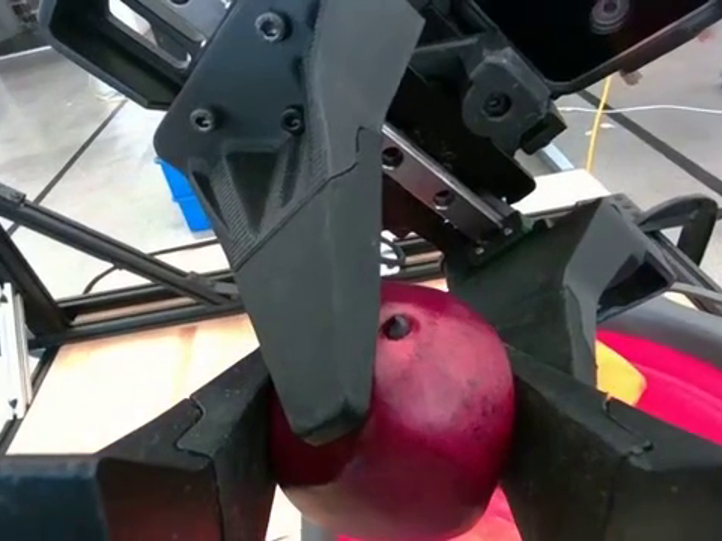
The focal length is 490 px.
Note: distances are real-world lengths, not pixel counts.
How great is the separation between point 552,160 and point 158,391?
237.5 centimetres

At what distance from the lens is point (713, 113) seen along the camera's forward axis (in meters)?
2.609

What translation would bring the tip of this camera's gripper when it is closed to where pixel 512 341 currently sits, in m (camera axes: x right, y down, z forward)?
(0.031, -0.002, 0.005)

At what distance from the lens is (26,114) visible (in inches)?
167.54

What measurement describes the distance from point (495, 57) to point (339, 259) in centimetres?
8.1

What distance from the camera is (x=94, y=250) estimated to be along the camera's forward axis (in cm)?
51.1

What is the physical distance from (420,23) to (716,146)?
286.3 cm

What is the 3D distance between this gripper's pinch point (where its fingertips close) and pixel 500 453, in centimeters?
3.7

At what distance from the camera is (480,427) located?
7.7 centimetres

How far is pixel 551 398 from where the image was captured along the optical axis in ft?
0.246

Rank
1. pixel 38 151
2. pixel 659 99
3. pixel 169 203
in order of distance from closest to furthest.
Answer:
pixel 169 203, pixel 659 99, pixel 38 151

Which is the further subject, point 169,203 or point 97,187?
point 97,187

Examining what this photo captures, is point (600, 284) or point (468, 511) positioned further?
point (600, 284)

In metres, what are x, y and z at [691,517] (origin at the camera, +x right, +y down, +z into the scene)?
(0.033, 0.025, 0.050)

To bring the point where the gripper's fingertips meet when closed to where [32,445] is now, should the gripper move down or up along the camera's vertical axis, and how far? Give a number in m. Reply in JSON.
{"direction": "down", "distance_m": 0.164}

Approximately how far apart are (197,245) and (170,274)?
17.7 cm

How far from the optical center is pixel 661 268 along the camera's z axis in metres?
0.156

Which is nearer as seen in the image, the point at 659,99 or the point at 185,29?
the point at 185,29

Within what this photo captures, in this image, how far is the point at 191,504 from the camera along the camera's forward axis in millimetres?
51

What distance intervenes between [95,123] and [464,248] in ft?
14.589

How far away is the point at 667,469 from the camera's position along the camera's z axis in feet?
0.178

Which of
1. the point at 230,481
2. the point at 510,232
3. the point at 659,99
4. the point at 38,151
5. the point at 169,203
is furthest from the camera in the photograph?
the point at 38,151

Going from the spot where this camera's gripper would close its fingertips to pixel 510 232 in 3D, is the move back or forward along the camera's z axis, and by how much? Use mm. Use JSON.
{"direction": "forward", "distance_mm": 33}

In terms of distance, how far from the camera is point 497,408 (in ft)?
0.260

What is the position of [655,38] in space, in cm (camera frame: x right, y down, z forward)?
(7.1, -5.7, 12.2)

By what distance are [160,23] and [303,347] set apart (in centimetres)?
9.1

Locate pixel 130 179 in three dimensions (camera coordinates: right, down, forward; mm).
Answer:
(-1422, -560, 2884)
